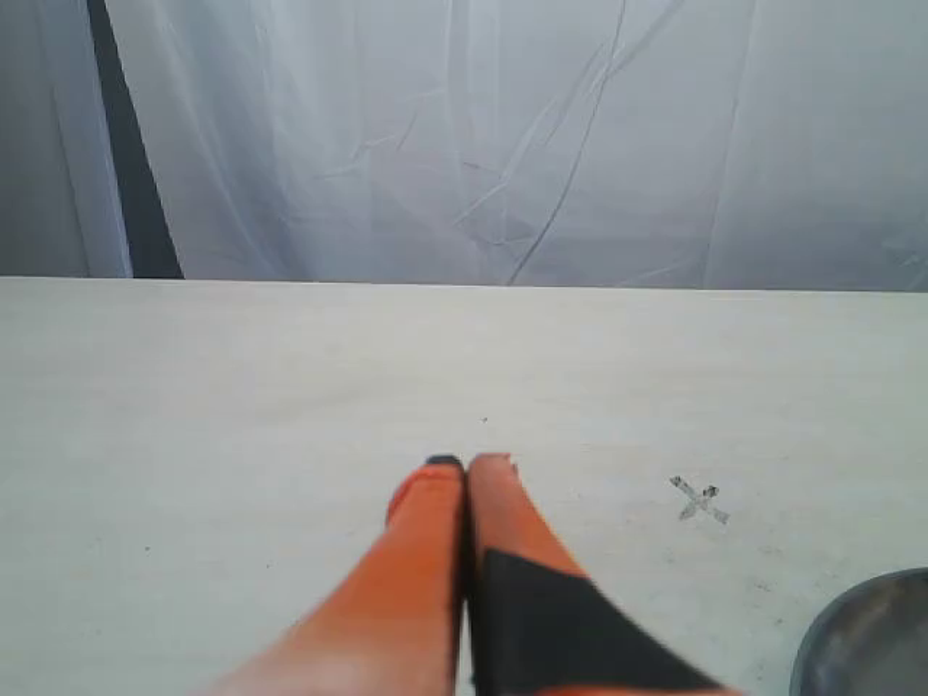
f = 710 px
1. Camera frame question: should the TCP go up or down to point at the plate near (866, 638)? Tell me briefly.
Camera frame says down.
2. The gripper needs to line up with the plate near (866, 638); what side-to-side move does that take? Tell me briefly.
My estimate is 18.3 centimeters right.
3. By how much should the gripper move forward to bring its tips level with the plate near (866, 638)? Tell me briefly.
15.6 centimeters.
